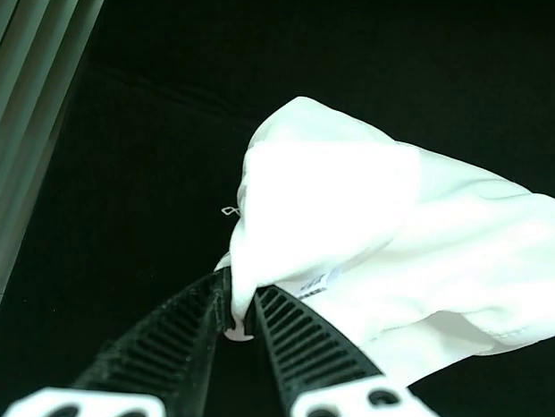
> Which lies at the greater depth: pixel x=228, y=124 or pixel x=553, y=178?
pixel x=228, y=124
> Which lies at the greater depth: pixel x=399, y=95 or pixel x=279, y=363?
pixel x=399, y=95
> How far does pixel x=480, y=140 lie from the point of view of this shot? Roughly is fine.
about 230 millimetres
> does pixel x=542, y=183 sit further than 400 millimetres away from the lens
no
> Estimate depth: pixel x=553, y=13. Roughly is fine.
about 222 millimetres
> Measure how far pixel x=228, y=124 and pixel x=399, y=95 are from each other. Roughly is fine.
about 111 millimetres
